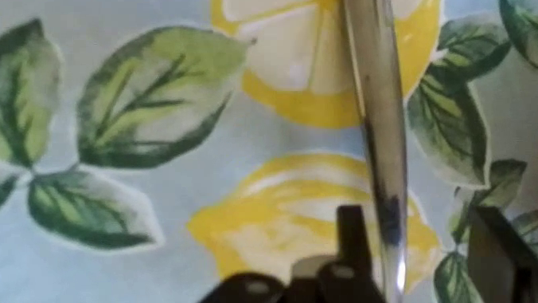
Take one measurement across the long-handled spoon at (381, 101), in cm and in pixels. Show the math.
Real span ≈ 1.5 cm
Opposite edges: (357, 104), (403, 100)
Span in pixels = √((403 - 357)² + (104 - 100)²) = 46 px
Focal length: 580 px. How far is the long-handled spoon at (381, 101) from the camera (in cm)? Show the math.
Distance = focal length · real span / span in pixels = 580 · 1.5 / 46 = 18.9 cm
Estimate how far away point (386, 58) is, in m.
0.183
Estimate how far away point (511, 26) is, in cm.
20.5
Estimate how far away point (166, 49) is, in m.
0.162
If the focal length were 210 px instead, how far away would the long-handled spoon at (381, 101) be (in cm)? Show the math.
Distance = focal length · real span / span in pixels = 210 · 1.5 / 46 = 6.8 cm
